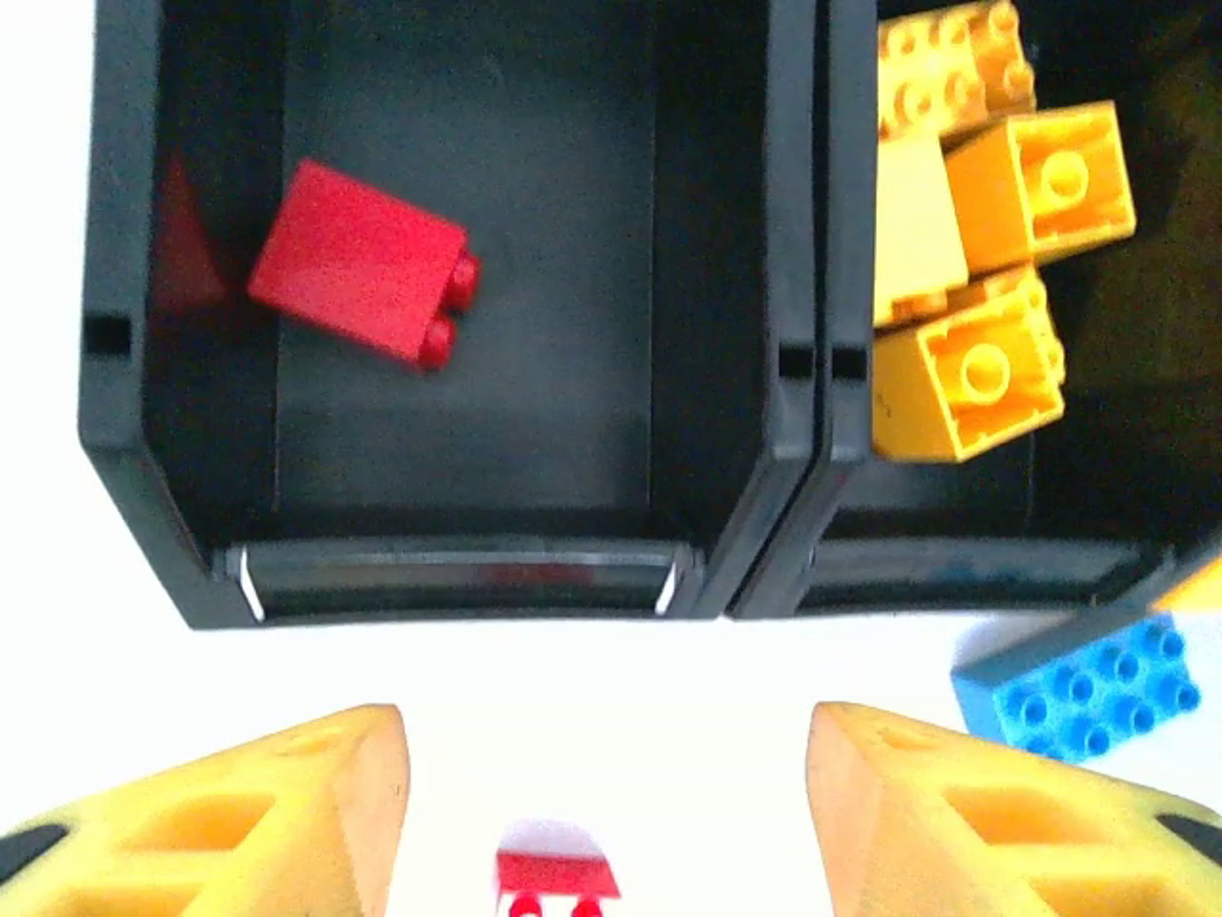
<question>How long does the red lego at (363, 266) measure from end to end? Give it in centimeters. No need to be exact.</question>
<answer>5</answer>
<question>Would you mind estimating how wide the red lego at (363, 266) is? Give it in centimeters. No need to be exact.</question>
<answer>3</answer>
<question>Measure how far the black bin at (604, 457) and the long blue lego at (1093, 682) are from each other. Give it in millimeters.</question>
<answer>153</answer>
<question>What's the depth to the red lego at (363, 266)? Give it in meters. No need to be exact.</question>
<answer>0.17</answer>
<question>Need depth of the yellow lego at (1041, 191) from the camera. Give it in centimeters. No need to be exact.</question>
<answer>19</answer>
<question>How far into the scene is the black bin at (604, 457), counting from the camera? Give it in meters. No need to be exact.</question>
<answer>0.21</answer>
